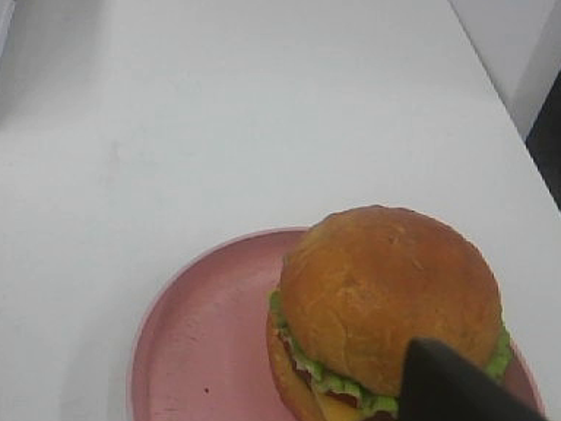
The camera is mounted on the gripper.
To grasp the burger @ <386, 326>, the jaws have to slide right.
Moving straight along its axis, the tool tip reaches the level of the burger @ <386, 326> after 0.169 m.
